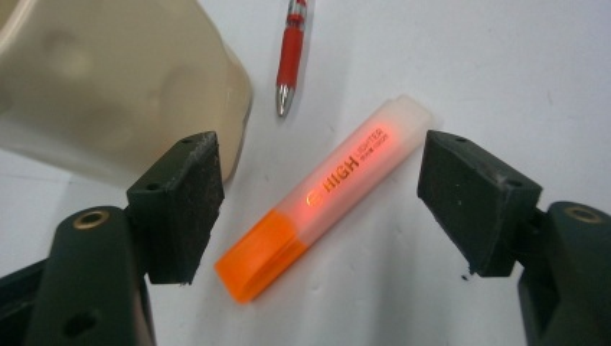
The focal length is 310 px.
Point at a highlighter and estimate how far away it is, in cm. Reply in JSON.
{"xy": [381, 143], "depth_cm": 13.9}
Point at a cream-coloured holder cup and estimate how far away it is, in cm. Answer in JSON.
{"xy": [124, 78], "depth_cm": 10.0}
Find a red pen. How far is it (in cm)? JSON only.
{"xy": [297, 15], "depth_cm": 18.5}
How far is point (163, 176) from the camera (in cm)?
7.7
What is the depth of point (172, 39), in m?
0.116
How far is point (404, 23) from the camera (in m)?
0.172
